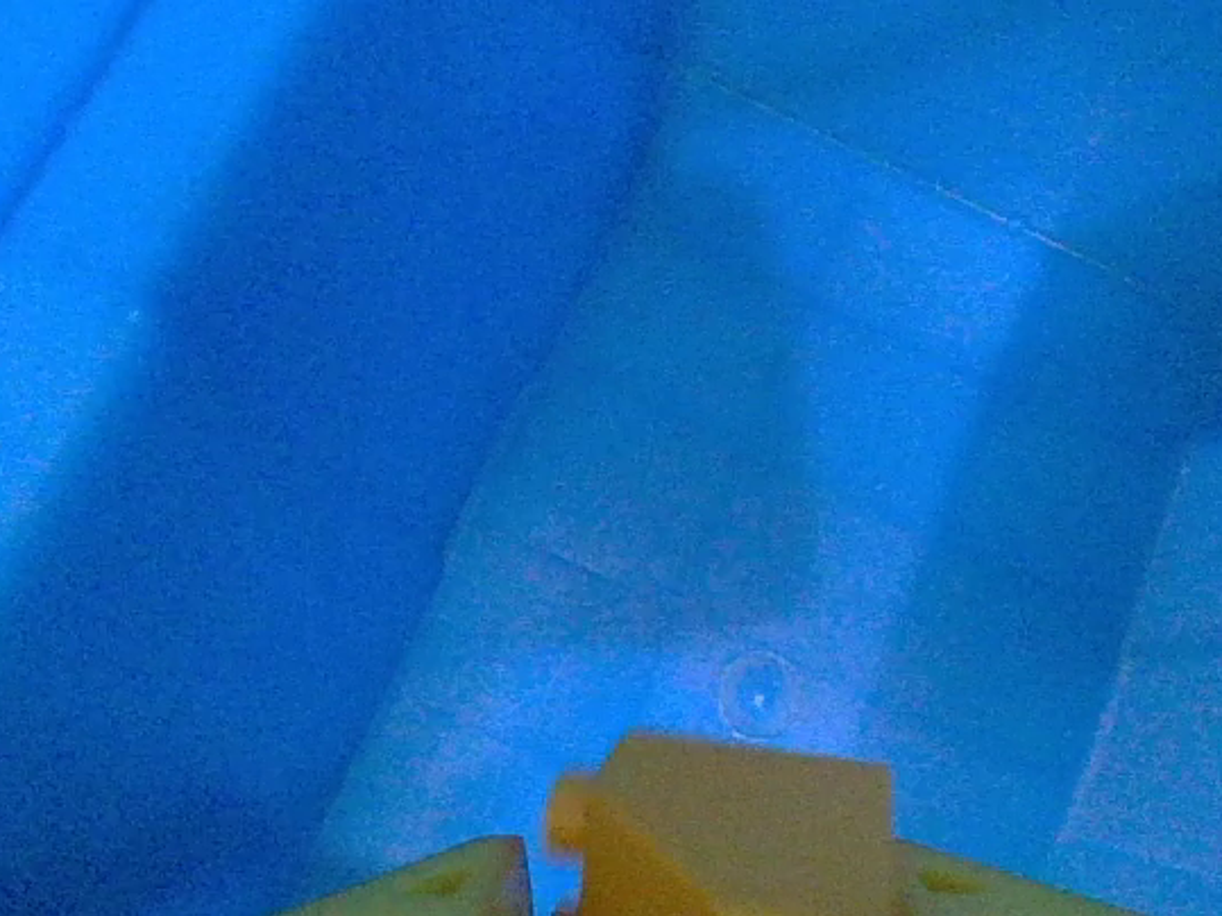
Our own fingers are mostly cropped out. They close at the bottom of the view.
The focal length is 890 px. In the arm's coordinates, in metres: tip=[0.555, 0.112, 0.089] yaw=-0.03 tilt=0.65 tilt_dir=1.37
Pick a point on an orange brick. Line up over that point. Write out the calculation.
Orange brick: at (731, 896)
Where the gripper would land: (689, 883)
Gap right in the picture ≈ 0.001 m
Gap up in the picture ≈ 0.003 m
Picture right, in the arm's axes = (cos(yaw), sin(yaw)) = (cos(-0.03), sin(-0.03)) = (1.000, -0.030)
Picture up, in the arm's axes = (-sin(yaw), cos(yaw)) = (0.030, 1.000)
Move = gap right * picture right + gap up * picture up = 0.001 * (1.000, -0.030) + 0.003 * (0.030, 1.000) = (0.001, 0.003) m
New position = tip + move = (0.555, 0.112) + (0.001, 0.003) = (0.556, 0.115) m
Length of the move = sqrt(0.001^2 + 0.003^2) = 0.003 m
Lined up before moving (within 0.02 m)? 0.003 < 0.02, so yes
